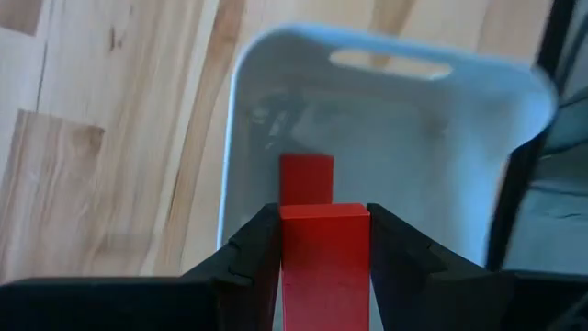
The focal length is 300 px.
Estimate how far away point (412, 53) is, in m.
0.118
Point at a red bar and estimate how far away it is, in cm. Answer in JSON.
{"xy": [305, 169], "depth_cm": 17.6}
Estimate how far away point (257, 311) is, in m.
0.069
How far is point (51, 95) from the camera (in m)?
0.167
